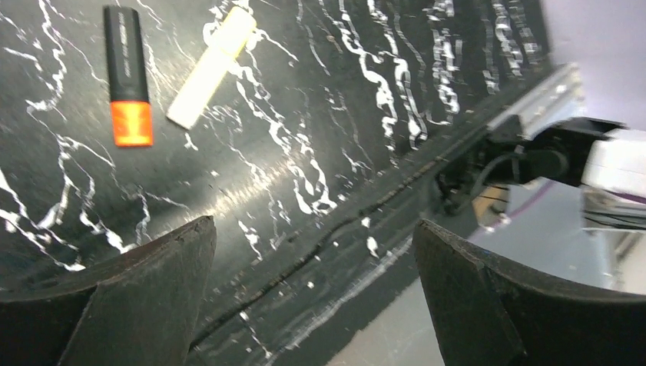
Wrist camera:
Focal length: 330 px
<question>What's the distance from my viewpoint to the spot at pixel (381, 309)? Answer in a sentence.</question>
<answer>The photo places the spot at pixel (381, 309) at a depth of 41.5 cm.</answer>
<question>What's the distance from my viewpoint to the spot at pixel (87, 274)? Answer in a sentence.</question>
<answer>The photo places the spot at pixel (87, 274) at a depth of 8.3 cm.</answer>
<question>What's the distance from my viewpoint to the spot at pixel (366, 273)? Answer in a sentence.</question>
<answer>The photo places the spot at pixel (366, 273) at a depth of 40.3 cm.</answer>
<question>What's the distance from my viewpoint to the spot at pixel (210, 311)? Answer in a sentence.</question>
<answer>The photo places the spot at pixel (210, 311) at a depth of 31.4 cm.</answer>
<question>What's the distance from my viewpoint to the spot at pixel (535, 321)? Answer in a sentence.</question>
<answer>The photo places the spot at pixel (535, 321) at a depth of 6.7 cm.</answer>
